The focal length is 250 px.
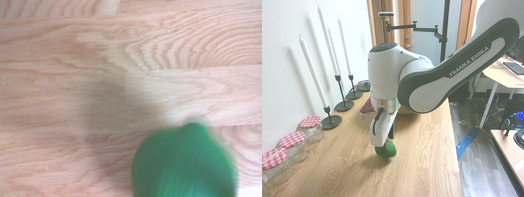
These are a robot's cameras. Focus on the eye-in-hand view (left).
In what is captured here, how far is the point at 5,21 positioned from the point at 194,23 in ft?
0.588

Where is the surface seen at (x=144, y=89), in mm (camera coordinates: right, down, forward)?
(13, -7, 236)

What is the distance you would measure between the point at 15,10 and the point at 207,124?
210mm

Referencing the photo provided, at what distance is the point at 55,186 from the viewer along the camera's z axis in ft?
0.738

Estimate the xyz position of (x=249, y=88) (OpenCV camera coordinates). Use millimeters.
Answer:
(113, -7, 241)

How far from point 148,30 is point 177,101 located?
0.074 meters

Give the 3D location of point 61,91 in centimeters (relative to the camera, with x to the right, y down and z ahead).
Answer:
(-6.5, -0.4, 23.2)

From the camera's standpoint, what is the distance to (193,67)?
24.0cm

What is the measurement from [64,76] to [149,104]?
84 mm

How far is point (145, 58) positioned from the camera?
23.9 cm

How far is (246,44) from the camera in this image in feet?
0.802

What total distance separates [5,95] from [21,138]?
1.67 inches

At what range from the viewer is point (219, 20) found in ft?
0.804

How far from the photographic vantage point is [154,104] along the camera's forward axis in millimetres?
236

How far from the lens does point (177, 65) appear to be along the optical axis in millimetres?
240

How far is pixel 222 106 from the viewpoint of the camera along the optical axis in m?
0.238

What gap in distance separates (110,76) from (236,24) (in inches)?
5.26

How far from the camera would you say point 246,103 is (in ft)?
0.786
